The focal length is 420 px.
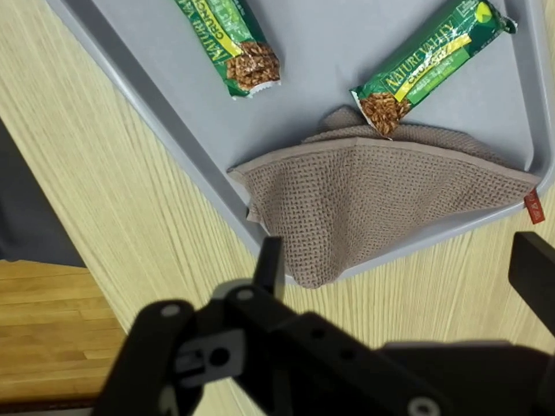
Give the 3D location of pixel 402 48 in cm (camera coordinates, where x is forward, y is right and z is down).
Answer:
(31.2, 9.5, -12.1)

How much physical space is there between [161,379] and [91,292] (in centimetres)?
158.7

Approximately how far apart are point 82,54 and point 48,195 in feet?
0.476

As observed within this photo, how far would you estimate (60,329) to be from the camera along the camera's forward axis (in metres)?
1.643

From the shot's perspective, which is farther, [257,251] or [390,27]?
[257,251]

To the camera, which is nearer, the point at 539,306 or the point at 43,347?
the point at 539,306

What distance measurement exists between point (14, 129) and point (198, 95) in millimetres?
156

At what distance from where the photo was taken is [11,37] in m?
0.326

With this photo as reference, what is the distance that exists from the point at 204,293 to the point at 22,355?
5.240 ft

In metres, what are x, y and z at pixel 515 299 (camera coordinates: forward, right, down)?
(0.498, 0.294, 0.114)

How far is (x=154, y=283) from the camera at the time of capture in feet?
1.575

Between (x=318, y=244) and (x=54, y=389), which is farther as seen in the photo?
(x=54, y=389)

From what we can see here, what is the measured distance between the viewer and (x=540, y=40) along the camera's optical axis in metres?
0.298

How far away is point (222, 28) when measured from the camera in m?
0.290

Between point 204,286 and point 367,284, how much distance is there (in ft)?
0.605

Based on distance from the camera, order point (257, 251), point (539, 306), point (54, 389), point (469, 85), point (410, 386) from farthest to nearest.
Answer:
point (54, 389)
point (257, 251)
point (469, 85)
point (539, 306)
point (410, 386)

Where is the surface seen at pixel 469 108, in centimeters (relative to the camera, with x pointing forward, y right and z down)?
(34.8, 16.5, -8.5)

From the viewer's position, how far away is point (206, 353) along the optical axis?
10.5cm

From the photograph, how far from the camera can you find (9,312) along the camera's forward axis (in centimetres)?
158.5

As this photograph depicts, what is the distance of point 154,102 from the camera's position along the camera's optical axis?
0.341 m

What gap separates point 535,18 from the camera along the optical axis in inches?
11.39

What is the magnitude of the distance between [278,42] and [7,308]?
5.377 feet

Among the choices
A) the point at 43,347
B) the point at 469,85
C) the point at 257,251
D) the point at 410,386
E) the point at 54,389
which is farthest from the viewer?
the point at 54,389
